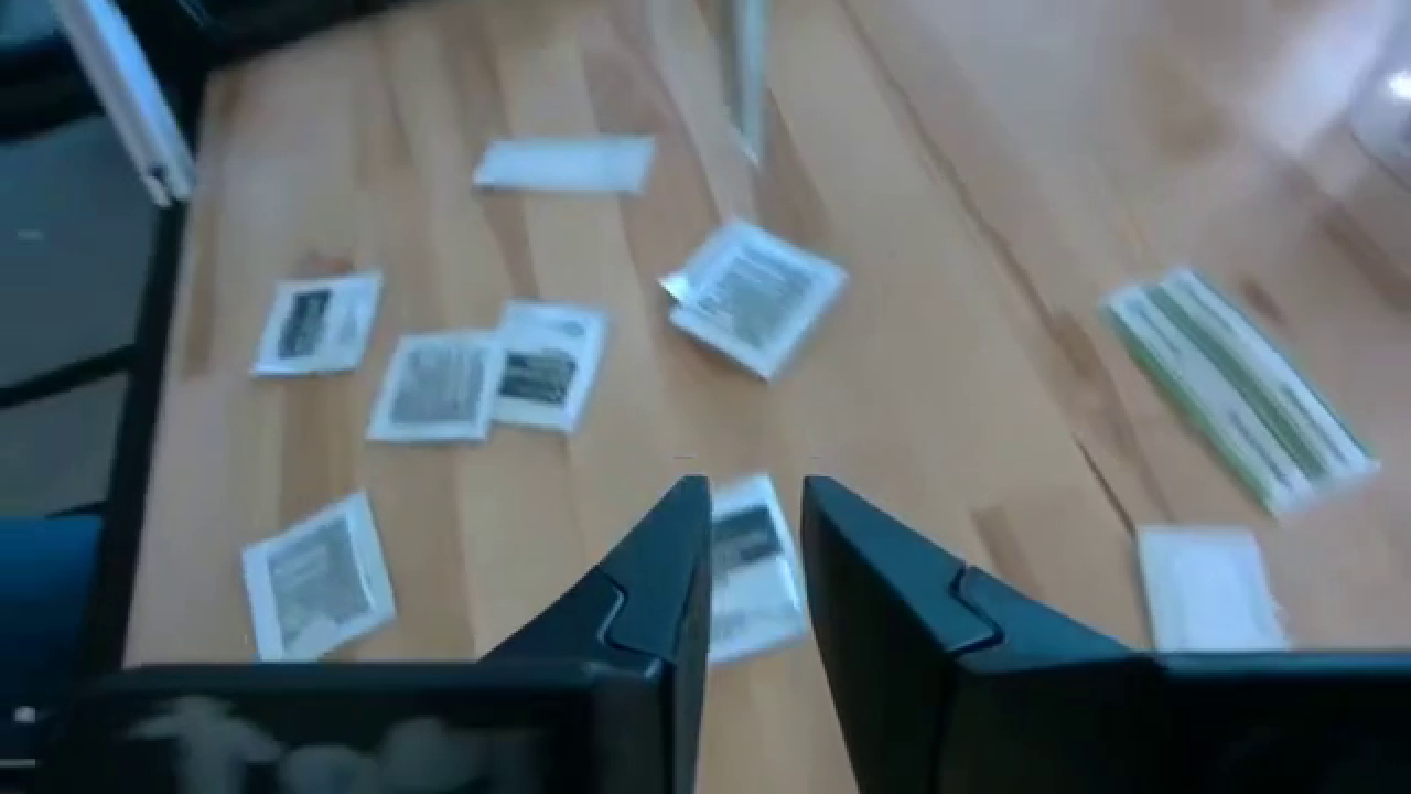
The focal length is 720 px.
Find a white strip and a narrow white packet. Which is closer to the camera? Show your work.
White strip: at (1213, 607), depth ≈ 21.3 cm
Narrow white packet: at (316, 570), depth ≈ 27.3 cm
Depths: 21.3 < 27.3
Closer to the camera: white strip
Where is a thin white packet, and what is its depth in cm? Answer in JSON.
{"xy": [316, 334], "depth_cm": 32.9}
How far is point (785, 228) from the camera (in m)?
0.309
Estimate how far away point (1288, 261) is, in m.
0.259
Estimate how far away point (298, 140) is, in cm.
40.2
